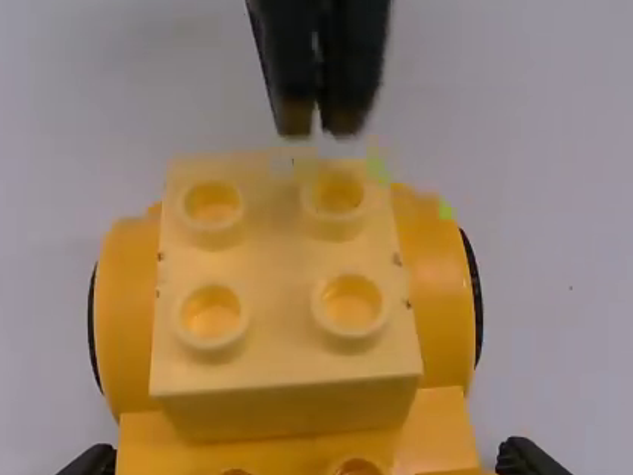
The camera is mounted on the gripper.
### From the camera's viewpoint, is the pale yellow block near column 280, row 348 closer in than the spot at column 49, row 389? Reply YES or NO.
YES

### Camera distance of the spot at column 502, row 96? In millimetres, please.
151 millimetres

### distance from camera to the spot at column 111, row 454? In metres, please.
0.085 metres

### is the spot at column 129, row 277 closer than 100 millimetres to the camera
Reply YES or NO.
YES

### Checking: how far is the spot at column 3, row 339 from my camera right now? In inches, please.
4.5 inches

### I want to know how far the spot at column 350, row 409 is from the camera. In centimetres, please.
7.4 centimetres

